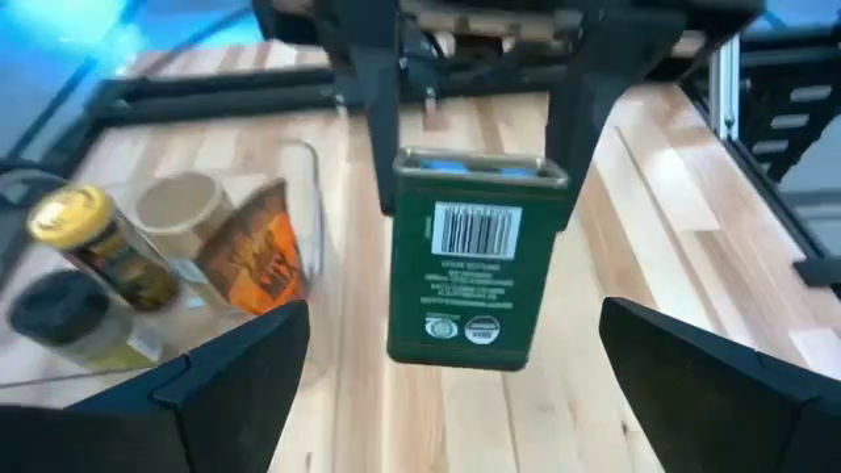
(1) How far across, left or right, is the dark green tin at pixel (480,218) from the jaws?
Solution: right 9 millimetres
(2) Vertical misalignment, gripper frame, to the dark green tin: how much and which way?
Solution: up 14 millimetres
